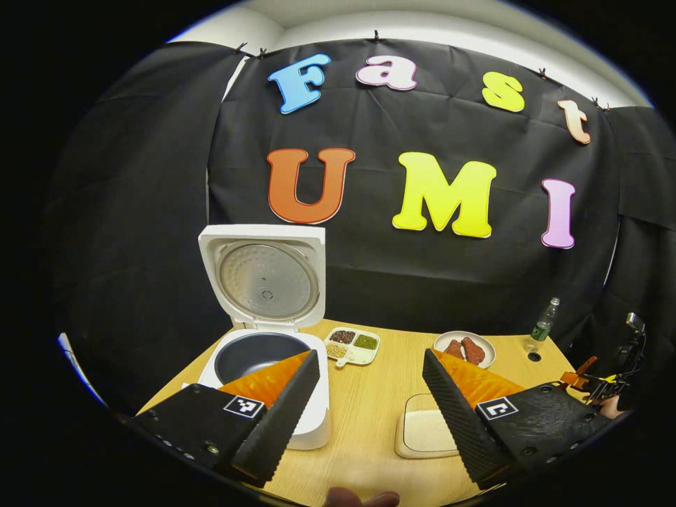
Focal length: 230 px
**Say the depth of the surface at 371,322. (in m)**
0.792 m

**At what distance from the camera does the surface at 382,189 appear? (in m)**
0.690 m

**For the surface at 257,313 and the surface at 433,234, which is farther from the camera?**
the surface at 433,234

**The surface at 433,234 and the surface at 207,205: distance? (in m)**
0.831 m

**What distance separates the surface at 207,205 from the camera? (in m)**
0.746 m

